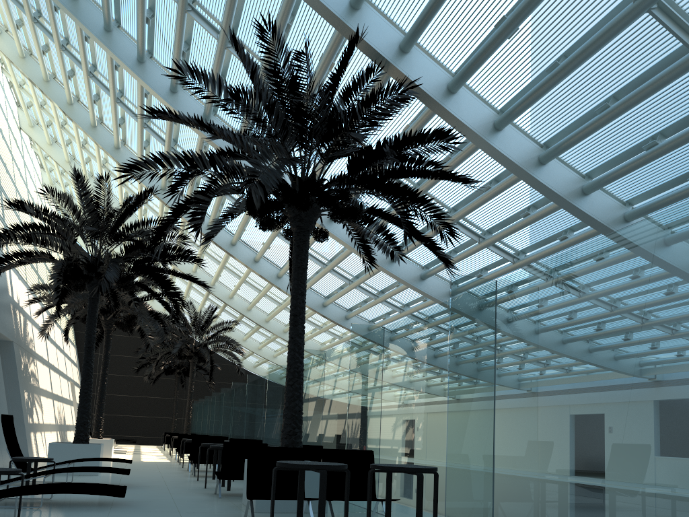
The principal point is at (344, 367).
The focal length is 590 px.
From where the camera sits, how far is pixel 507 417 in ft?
17.9

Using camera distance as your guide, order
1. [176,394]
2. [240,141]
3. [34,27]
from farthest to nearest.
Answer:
[176,394] > [34,27] > [240,141]

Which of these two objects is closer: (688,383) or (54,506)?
(688,383)

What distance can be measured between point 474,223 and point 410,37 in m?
4.87

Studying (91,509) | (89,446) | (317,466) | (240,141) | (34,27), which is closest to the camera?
(317,466)

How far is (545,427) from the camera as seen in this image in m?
4.95

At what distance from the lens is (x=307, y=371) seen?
11.0 m

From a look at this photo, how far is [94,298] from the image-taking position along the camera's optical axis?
13112 mm

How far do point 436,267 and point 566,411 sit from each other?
34.5 ft

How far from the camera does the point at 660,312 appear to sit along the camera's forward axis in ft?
12.9

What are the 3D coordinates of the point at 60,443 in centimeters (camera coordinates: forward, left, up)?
(1211, 585, -156)

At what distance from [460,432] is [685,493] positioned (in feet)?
7.09

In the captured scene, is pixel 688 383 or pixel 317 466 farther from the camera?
pixel 317 466

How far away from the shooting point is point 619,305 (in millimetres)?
4282

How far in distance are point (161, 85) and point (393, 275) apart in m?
7.22

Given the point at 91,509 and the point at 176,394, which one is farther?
the point at 176,394

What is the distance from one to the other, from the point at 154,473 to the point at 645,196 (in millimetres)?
11537

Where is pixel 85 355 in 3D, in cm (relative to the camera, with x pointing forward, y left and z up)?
(1295, 571, 28)

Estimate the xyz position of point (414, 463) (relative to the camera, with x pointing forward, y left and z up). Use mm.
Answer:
(7233, -859, -1180)

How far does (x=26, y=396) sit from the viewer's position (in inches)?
658

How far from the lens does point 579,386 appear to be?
4.60 metres

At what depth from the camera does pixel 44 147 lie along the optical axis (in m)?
24.2

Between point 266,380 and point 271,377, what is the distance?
267 centimetres
